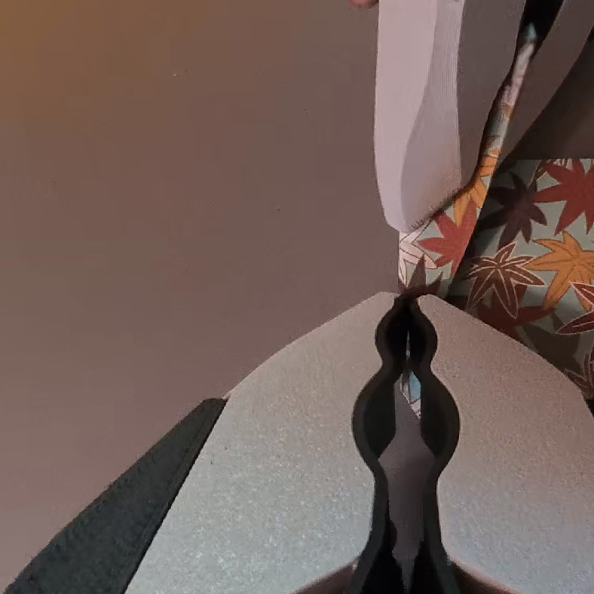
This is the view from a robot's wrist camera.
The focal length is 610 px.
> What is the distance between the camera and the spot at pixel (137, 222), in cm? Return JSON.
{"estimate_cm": 20.0}
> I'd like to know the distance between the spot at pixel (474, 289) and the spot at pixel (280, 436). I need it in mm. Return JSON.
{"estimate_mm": 71}
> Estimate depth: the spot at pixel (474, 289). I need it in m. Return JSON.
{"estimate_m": 0.140}
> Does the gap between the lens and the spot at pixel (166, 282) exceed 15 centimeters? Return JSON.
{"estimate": true}
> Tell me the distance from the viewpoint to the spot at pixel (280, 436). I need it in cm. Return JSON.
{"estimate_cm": 8.9}
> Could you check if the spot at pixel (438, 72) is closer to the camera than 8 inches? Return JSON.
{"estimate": true}
